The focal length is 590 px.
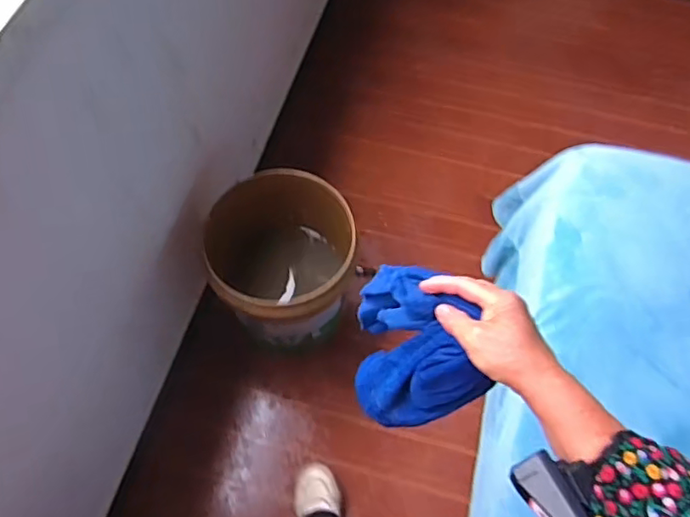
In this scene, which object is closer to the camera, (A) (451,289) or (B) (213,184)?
(A) (451,289)

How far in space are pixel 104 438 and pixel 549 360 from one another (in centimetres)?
90.1

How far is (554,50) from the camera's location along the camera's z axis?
1.938 meters

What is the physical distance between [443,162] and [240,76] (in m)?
0.621

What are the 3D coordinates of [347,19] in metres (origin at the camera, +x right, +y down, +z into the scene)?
(0.010, -0.803, 1.965)

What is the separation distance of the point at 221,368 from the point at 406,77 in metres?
1.086

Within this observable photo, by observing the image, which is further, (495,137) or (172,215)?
(495,137)

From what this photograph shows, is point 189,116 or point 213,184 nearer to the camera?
point 189,116

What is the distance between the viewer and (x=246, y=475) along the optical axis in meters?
1.330

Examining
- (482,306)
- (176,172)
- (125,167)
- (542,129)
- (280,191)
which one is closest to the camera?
(482,306)

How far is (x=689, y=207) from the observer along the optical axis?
1.064 metres

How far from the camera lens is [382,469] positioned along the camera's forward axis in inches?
51.04

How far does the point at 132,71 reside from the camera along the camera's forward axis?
2.960ft

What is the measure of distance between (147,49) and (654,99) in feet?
4.878

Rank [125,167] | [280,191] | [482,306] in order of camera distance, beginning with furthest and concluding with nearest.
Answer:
[280,191], [125,167], [482,306]

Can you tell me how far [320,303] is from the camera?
1.068 metres

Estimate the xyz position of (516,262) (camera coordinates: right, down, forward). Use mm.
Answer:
(366, 8, 1251)

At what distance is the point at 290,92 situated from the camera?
1770 millimetres

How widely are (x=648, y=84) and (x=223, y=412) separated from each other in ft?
5.142

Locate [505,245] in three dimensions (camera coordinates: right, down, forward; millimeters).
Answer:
(359, -30, 1313)

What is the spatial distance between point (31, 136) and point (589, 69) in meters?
1.724

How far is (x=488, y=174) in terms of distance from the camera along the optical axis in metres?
1.642

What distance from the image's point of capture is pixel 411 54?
6.341 feet
